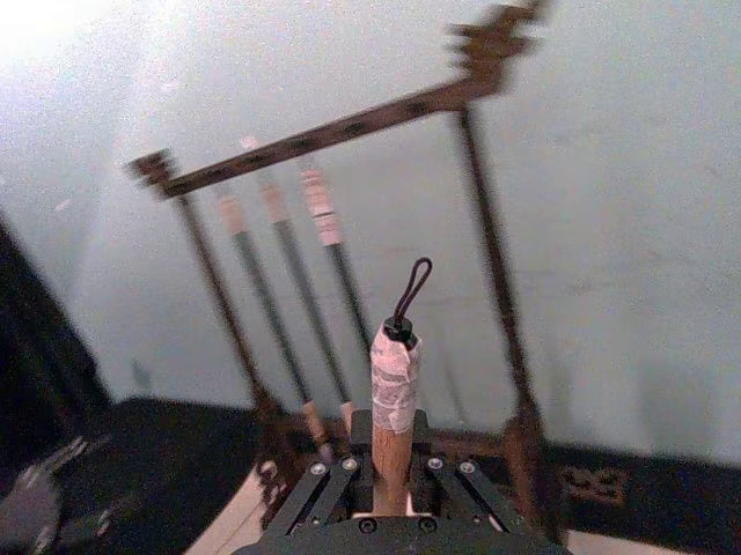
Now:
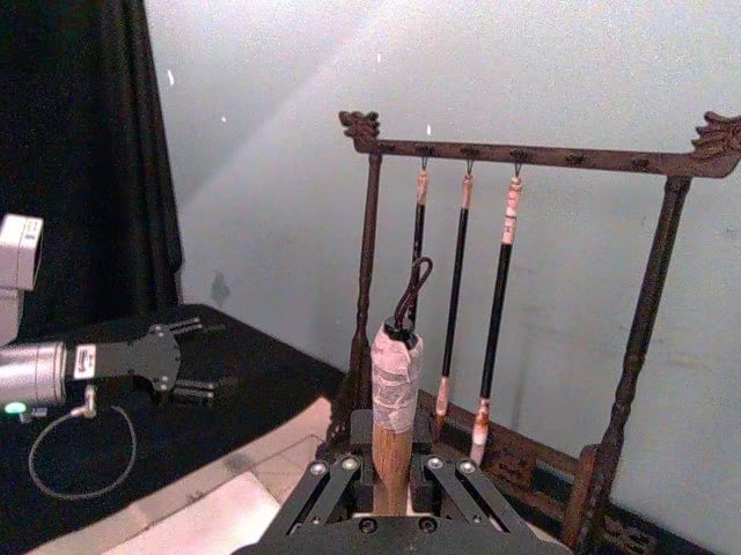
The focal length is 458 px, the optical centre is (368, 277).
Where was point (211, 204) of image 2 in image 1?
[91, 294]
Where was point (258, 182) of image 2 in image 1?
[122, 256]
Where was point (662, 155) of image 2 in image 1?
[435, 89]
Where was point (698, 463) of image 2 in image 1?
[635, 377]
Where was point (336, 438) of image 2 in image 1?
[277, 502]
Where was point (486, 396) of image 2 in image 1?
hidden
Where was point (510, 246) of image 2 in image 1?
[340, 245]
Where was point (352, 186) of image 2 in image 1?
[206, 227]
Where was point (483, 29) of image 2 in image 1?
[247, 16]
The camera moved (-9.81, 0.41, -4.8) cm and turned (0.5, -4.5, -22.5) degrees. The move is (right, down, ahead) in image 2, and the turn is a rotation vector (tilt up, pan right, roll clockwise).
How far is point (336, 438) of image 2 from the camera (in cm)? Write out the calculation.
In image 1: (277, 502)
Lens distortion: small
Corrected for the turn = (277, 502) rotated by (-0.5, 4.5, 22.5) degrees = (234, 458)
Shift in x = 234 − 336 = -102 px
Pixels from centre = 234 − 368 = -134 px
Depth = (focal length × move right − pixels from centre × move ahead) ÷ shift = (458 × (-9.81) − (-134) × (-4.8)) ÷ (-102) = (-4492.98 − 643.2) ÷ (-102) = -5136.18 ÷ (-102) = 50.4 cm
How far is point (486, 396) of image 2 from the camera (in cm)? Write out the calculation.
In image 1: hidden, so can't triangulate
Estimated depth ≈ 38.9 cm
